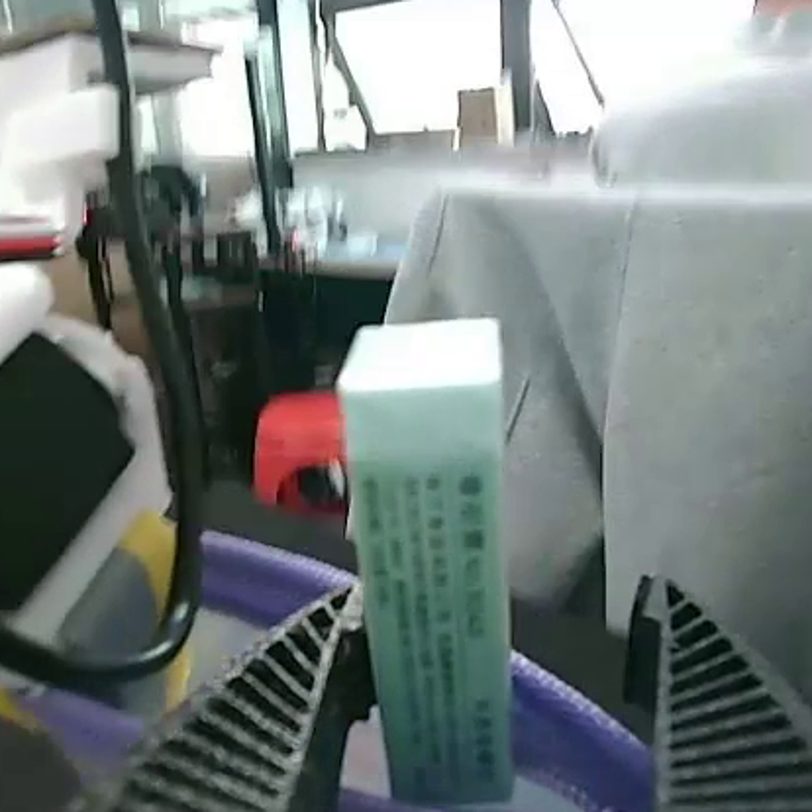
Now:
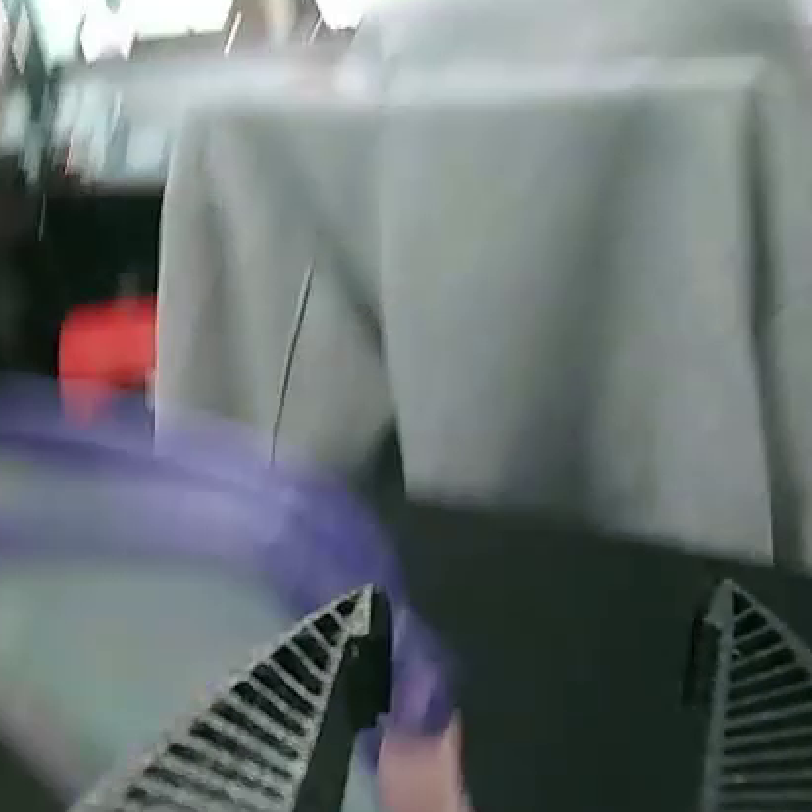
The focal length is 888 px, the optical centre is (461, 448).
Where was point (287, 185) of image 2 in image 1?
[519, 278]
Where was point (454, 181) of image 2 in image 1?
[705, 287]
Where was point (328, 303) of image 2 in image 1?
[544, 411]
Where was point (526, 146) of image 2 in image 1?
[796, 255]
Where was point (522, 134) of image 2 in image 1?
[793, 242]
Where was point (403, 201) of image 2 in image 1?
[644, 303]
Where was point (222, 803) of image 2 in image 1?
on the gripper
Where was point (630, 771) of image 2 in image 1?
out of view
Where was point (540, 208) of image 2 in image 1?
[803, 324]
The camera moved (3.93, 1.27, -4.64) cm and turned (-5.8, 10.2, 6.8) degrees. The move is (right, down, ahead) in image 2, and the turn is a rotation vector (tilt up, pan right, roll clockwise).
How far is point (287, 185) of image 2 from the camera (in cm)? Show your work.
In image 1: (519, 278)
Lens distortion: small
Without the rotation = (519, 278) rotated by (5.8, -10.2, -6.8) degrees = (333, 185)
Disparity in x = 333 - 287 = 46 px
Pixels from centre = 333 - 461 = -128 px
Depth = (focal length * move right - pixels from centre * move ahead) / disparity = (888 * 3.93 - (-128) * (-4.64)) / 46 = (3489.84 - 593.92) / 46 = 2895.92 / 46 = 63.0 cm
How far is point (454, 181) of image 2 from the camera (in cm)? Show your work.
In image 1: (705, 287)
Lens distortion: small
Without the rotation = (705, 287) rotated by (5.8, -10.2, -6.8) degrees = (520, 180)
Disparity in x = 520 - 454 = 66 px
Pixels from centre = 520 - 461 = 59 px
Depth = (focal length * move right - pixels from centre * move ahead) / disparity = (888 * 3.93 - 59 * (-4.64)) / 66 = (3489.84 - (-273.76)) / 66 = 3763.6 / 66 = 57.0 cm
